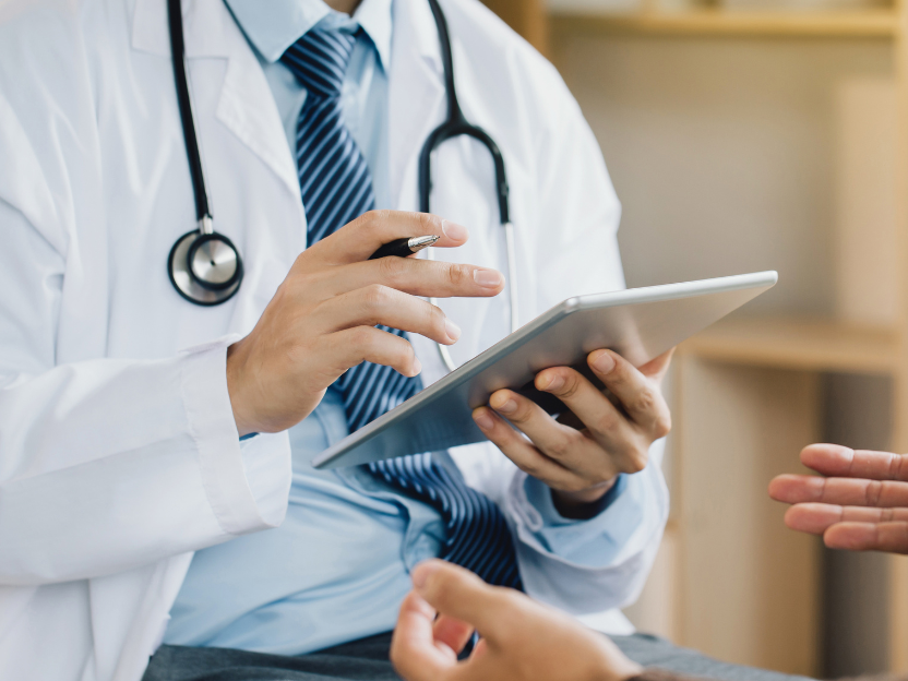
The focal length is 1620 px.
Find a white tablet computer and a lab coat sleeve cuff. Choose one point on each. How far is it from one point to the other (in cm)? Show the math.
White tablet computer: pixel (546, 349), depth ≈ 87.9 cm
Lab coat sleeve cuff: pixel (229, 457), depth ≈ 94.2 cm
Offset across the image ≈ 19.5 cm
Depth offset = 94.2 − 87.9 = 6.3 cm
Straight-line distance = √(offset across the image² + depth offset²) = √(19.5² + 6.3²) = 20.5 cm
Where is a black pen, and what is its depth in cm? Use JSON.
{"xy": [405, 247], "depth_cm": 89.7}
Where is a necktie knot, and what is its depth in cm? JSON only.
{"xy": [321, 60], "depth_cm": 107.1}
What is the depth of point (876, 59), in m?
1.678
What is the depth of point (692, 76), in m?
1.820
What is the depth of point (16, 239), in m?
0.964
